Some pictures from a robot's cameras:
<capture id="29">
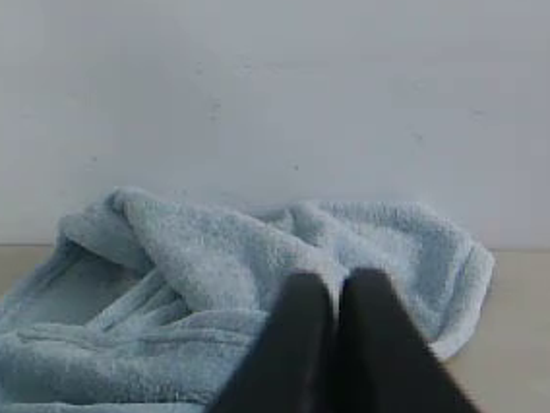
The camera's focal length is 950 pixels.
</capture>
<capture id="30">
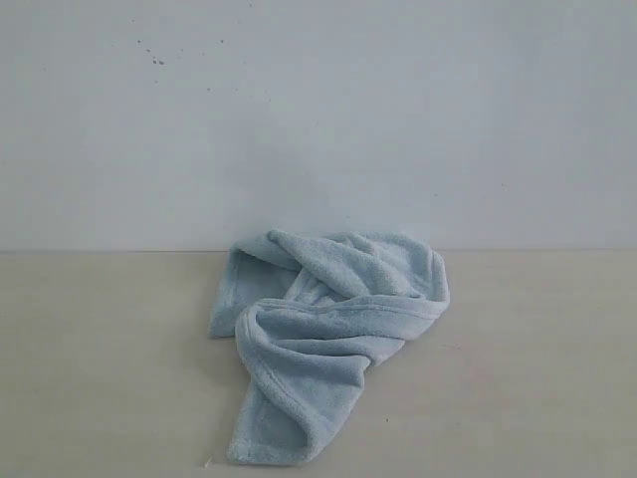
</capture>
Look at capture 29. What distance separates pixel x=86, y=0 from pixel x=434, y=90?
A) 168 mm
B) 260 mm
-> B) 260 mm
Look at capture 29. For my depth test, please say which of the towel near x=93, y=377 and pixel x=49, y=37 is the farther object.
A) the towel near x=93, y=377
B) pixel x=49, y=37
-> B) pixel x=49, y=37
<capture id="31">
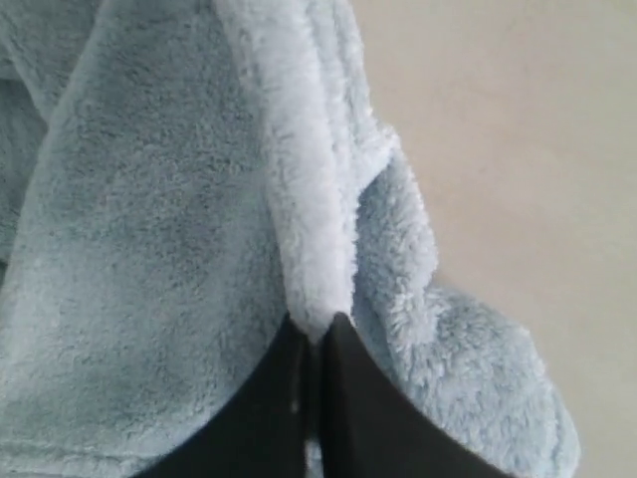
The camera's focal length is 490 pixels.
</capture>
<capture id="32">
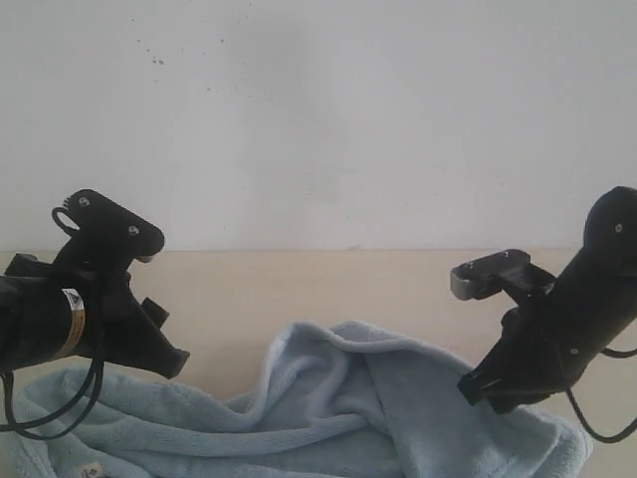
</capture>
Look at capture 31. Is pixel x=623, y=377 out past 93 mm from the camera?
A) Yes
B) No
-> A) Yes
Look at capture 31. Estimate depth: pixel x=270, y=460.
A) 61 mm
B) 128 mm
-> A) 61 mm
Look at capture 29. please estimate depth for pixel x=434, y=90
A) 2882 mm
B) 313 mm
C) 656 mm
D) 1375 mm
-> C) 656 mm
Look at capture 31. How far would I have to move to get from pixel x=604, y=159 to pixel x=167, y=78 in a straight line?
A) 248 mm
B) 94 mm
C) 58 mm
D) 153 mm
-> D) 153 mm
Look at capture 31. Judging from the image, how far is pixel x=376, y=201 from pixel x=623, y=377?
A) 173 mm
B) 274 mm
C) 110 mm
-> C) 110 mm
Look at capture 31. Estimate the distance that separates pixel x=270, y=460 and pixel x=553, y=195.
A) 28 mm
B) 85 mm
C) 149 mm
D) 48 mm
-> C) 149 mm
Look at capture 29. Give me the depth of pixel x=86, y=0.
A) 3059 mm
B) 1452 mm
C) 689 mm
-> C) 689 mm
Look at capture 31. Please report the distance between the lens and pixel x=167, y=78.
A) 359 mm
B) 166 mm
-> B) 166 mm
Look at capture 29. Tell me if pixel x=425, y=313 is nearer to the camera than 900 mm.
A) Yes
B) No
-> A) Yes
